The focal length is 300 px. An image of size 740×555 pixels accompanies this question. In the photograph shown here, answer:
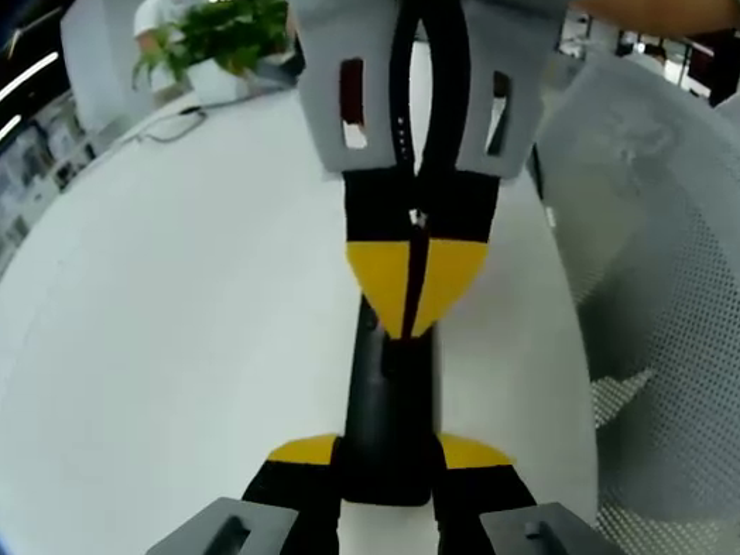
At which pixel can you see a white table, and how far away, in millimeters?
(178, 332), 176 millimeters

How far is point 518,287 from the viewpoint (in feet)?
0.559

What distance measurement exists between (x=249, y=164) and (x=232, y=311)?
0.685ft

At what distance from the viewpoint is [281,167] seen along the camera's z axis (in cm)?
29.7

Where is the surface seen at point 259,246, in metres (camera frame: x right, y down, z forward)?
(-0.086, -0.024, 0.220)

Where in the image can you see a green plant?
(213, 27)

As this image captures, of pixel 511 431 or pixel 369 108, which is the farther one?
pixel 511 431

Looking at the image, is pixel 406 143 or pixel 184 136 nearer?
pixel 406 143

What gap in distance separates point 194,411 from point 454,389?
147 millimetres

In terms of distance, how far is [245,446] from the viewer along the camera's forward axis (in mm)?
128

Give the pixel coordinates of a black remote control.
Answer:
[384, 396]

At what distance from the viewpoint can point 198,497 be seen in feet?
0.355

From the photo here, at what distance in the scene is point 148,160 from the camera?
1.355ft

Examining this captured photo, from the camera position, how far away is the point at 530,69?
64 mm

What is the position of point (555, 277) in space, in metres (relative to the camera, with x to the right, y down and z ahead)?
(0.123, -0.001, 0.172)

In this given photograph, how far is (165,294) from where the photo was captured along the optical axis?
0.657 feet

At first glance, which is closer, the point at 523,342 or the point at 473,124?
the point at 473,124

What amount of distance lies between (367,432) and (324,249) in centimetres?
13.0

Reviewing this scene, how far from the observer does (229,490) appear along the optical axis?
0.112m

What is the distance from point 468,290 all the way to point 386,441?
0.101 metres
